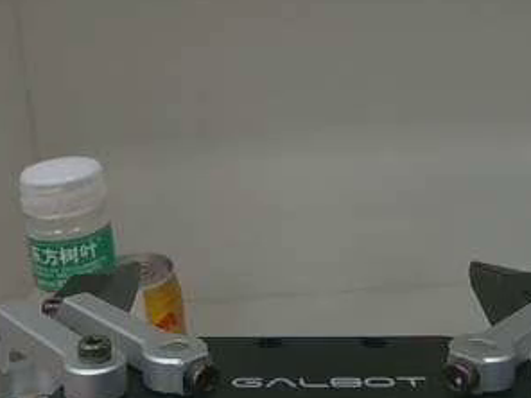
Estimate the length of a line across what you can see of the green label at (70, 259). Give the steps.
Real size ≈ 3.8 cm
Edge pixels: (32, 267), (113, 252)
Size in pixels = √((113 − 32)² + (267 − 252)²) = 82 px
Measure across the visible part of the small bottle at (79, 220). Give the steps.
Real size ≈ 3.8 cm
Edge pixels: (27, 229), (109, 216)
Size in pixels = √((109 − 27)² + (229 − 216)²) = 83 px
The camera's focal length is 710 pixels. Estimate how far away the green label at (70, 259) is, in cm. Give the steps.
Distance from the camera = focal length × real size / size in pixels = 710 × 3.8 / 82 = 32.9 cm
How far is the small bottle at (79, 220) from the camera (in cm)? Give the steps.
Distance from the camera = focal length × real size / size in pixels = 710 × 3.8 / 83 = 32.5 cm
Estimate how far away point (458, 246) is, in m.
0.61
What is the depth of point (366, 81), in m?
0.57
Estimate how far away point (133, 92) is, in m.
0.57
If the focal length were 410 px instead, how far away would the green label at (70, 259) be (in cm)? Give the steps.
Distance from the camera = focal length × real size / size in pixels = 410 × 3.8 / 82 = 19.0 cm
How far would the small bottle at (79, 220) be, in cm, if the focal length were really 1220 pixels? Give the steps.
Distance from the camera = focal length × real size / size in pixels = 1220 × 3.8 / 83 = 55.9 cm
